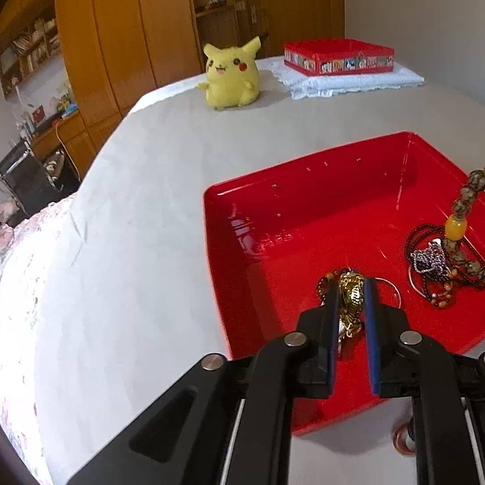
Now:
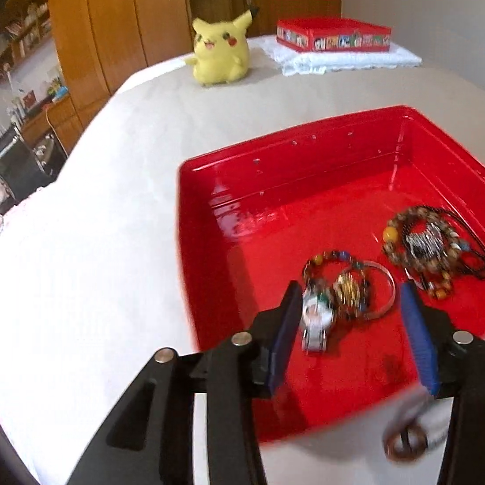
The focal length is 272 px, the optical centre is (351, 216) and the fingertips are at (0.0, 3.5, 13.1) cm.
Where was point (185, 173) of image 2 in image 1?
[210, 197]
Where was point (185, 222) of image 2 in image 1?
[212, 243]
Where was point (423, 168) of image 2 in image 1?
[426, 190]
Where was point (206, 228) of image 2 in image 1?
[231, 248]
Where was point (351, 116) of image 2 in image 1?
[359, 143]
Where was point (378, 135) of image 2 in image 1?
[384, 160]
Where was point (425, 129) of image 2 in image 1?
[427, 153]
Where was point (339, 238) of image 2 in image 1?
[350, 255]
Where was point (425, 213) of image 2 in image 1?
[429, 231]
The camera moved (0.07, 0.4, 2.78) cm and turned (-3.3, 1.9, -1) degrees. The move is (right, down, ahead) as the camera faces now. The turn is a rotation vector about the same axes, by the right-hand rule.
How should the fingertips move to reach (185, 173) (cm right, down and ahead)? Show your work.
In image 1: (210, 197)
Lens distortion: too large to triangulate
Depth ≈ 20.3 cm
Right of the camera ≈ -14.6 cm
Down from the camera ≈ -3.8 cm
Offset = (right, down, depth) - fingertips = (-14.6, -3.8, 20.3) - (0.0, 3.5, 13.1) = (-14.6, -7.3, 7.2) cm
Would closing now pinch that exact spot? no
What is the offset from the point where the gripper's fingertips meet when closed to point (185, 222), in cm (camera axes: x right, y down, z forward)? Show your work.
In image 1: (212, 243)
Lens distortion: too large to triangulate
Depth ≈ 17.5 cm
Right of the camera ≈ -12.4 cm
Down from the camera ≈ 0.4 cm
Offset = (right, down, depth) - fingertips = (-12.4, 0.4, 17.5) - (0.0, 3.5, 13.1) = (-12.4, -3.1, 4.4) cm
Would closing now pinch that exact spot? no
